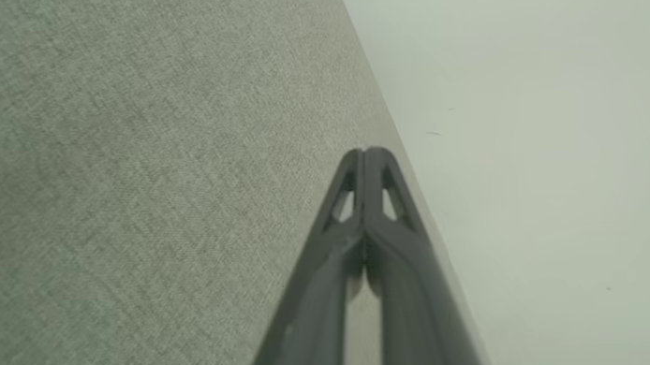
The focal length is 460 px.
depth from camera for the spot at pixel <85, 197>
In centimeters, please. 16.0
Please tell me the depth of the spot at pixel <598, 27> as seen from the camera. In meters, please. 0.512
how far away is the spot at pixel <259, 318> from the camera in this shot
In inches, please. 8.9
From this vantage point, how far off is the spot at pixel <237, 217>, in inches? 8.9
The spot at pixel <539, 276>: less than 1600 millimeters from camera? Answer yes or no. yes
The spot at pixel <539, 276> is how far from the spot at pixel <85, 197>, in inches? 28.3
